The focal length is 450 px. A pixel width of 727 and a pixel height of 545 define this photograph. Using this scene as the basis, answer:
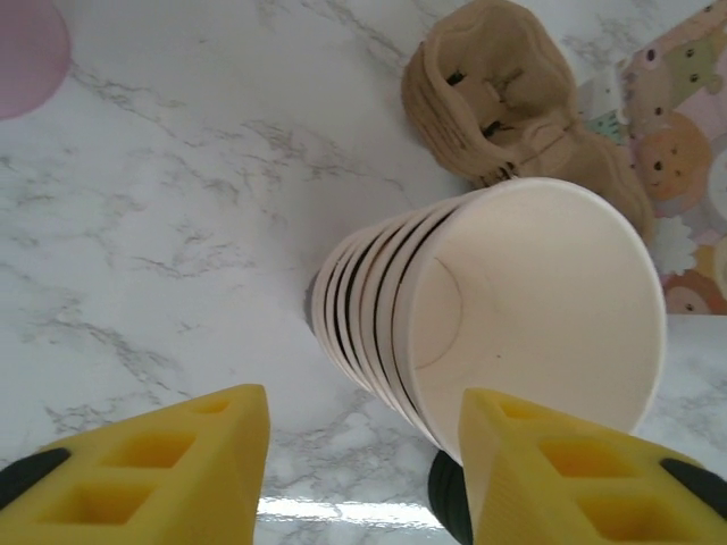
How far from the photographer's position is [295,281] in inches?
13.11

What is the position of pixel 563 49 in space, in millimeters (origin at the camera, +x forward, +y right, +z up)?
(419, 192, 211)

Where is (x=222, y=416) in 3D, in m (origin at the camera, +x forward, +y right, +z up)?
(0.076, -0.024, -0.025)

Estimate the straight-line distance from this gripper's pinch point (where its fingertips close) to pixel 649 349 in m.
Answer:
0.10

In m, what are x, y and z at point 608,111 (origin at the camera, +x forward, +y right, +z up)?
(0.373, 0.209, 0.135)

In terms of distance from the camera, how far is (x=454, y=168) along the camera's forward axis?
321 mm

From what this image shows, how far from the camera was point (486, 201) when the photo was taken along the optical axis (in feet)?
0.39

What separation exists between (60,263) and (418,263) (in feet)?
0.89

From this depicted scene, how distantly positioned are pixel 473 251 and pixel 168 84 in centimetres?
25.4

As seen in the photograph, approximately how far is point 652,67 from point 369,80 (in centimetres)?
21.3

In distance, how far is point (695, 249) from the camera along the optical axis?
31.8cm

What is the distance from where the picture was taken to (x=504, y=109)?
34.5 centimetres

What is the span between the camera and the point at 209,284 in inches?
12.42

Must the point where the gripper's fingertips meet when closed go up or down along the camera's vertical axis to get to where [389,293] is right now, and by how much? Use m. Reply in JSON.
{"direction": "up", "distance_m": 0.023}

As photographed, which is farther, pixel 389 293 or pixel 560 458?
pixel 389 293

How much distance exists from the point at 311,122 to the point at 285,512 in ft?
0.96

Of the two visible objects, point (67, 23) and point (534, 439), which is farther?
point (67, 23)

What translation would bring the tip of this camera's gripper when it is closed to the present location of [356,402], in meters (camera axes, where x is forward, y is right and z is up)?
(0.245, -0.005, -0.071)

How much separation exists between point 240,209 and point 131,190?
0.242 ft

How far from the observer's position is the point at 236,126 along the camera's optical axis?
0.33 metres

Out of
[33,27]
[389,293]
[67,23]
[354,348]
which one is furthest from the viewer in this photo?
[67,23]

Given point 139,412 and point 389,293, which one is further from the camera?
point 139,412

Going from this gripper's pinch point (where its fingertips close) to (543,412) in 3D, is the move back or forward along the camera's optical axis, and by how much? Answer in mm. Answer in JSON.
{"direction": "back", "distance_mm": 18}

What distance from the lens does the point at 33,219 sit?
28.7 cm

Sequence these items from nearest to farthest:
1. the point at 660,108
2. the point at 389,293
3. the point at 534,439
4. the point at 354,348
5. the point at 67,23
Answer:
the point at 534,439 → the point at 389,293 → the point at 354,348 → the point at 67,23 → the point at 660,108

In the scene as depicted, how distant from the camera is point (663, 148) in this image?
0.33 m

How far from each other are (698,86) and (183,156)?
0.36 meters
